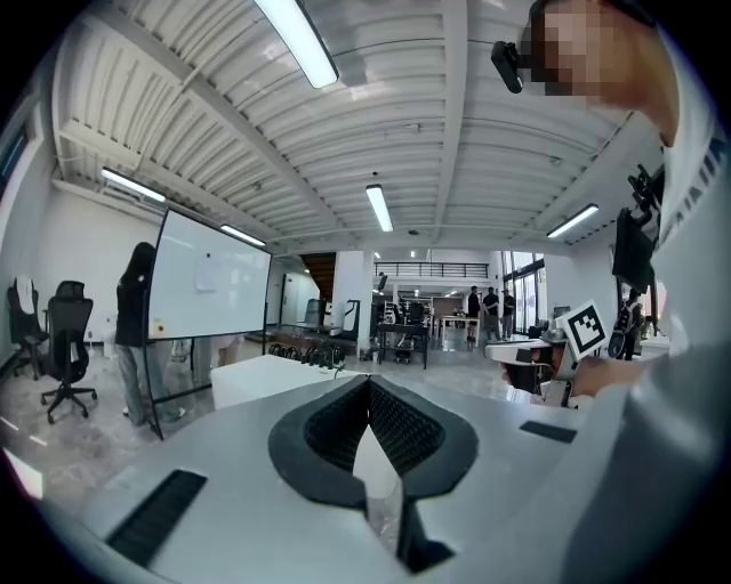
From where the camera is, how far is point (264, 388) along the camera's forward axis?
1.014 m

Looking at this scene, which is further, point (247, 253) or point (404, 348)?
point (404, 348)

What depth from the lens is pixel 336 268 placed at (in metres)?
4.648

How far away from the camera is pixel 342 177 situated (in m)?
2.151

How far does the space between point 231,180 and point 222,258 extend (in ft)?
5.952

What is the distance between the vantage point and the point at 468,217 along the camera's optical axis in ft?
9.442

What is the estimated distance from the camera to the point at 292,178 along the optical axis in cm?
197.1

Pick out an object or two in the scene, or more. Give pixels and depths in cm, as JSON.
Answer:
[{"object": "tub", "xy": [256, 376], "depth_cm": 115.2}]

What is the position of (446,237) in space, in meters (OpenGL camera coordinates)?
(1.831, 1.260, -3.776)

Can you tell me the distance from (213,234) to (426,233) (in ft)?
12.765

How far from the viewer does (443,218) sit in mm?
3078

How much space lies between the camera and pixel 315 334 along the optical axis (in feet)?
15.818

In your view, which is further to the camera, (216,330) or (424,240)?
(424,240)

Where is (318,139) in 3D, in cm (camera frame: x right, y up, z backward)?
(-55.3, 166.8, -149.4)

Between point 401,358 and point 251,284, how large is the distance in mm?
3229

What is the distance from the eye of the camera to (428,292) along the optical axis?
20.981 feet

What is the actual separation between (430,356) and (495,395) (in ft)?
5.843

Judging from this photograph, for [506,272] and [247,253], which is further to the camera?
[506,272]
